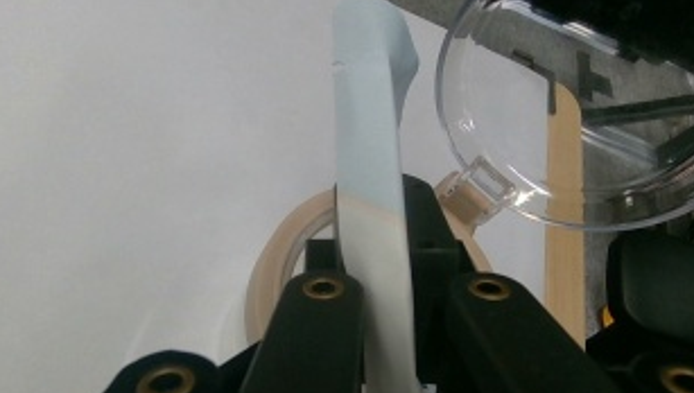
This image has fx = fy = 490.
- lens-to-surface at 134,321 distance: 7.9 in
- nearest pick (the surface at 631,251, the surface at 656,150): the surface at 656,150
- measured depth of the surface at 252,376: 2.3 in
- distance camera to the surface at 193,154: 9.7 in
